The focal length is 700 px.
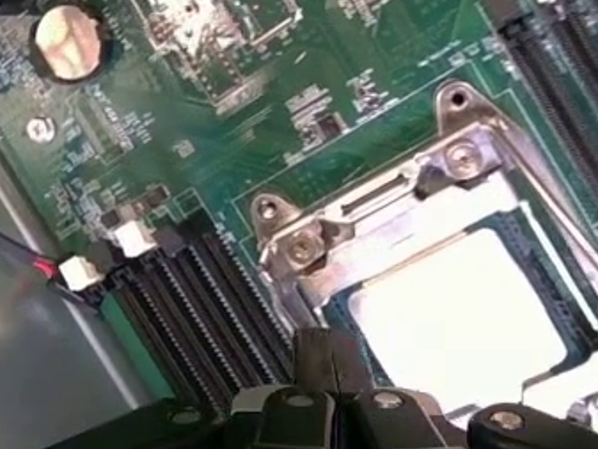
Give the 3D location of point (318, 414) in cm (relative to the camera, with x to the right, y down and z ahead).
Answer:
(0.3, 2.8, 10.8)

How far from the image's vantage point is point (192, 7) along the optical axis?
0.577 feet

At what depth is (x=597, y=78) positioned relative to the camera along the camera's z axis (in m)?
0.155

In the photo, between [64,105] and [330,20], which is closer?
[330,20]

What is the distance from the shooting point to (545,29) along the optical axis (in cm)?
15.4

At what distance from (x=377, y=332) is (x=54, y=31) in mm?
116

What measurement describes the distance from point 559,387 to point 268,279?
7.6 centimetres

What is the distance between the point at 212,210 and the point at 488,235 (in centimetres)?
7.3

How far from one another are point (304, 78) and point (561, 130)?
62 mm

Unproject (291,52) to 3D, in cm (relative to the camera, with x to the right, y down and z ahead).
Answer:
(-0.2, -4.3, 17.3)

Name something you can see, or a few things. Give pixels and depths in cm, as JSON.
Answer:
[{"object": "board", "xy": [293, 64], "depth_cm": 17.4}, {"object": "socket", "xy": [368, 228], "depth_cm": 17.6}, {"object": "cpu", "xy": [462, 313], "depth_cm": 17.4}]

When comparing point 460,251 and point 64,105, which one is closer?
point 460,251

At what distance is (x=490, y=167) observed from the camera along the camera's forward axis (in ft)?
0.538

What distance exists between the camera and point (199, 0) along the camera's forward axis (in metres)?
0.175

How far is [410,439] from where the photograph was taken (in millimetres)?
101

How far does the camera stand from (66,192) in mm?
200

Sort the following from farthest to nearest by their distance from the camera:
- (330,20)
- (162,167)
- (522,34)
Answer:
(162,167) → (330,20) → (522,34)

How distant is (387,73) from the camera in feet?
0.555
